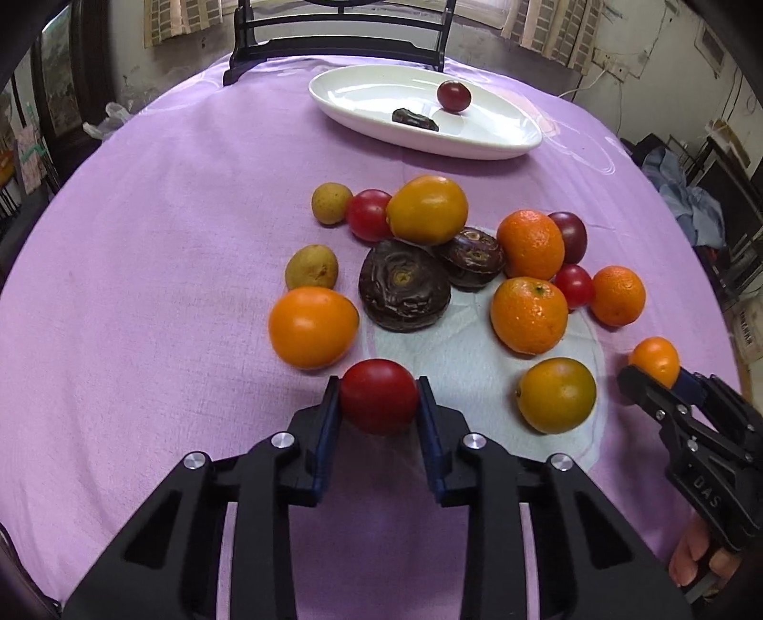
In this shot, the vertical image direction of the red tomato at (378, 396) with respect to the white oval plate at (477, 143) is down.
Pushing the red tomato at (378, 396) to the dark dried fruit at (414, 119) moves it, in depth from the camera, farther
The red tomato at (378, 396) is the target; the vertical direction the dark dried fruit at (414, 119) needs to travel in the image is down.
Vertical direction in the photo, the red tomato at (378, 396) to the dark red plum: up.
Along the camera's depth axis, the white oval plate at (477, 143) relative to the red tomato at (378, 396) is farther.
